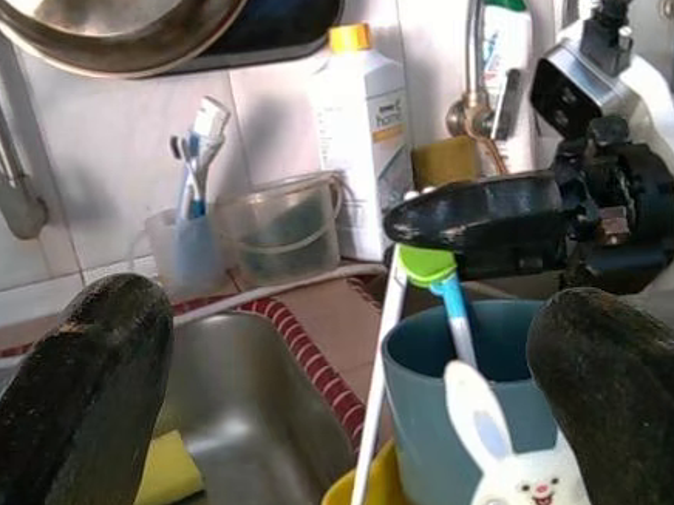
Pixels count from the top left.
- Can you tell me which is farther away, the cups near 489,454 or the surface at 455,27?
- The surface at 455,27.
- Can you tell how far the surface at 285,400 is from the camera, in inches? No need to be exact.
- Estimated at 22 in.
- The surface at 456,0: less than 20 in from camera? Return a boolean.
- False
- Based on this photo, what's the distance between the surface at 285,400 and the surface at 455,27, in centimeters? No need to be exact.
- About 44 cm.
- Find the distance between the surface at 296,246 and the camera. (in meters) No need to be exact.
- It's roughly 0.58 m from the lens.
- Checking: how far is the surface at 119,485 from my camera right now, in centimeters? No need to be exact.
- Roughly 8 cm from the viewpoint.
